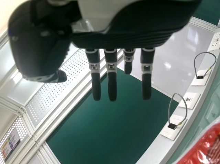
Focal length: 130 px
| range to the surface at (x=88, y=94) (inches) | 25.9 |
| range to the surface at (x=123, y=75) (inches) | 26.2 |
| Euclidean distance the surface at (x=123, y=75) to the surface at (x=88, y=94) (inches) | 7.9 |
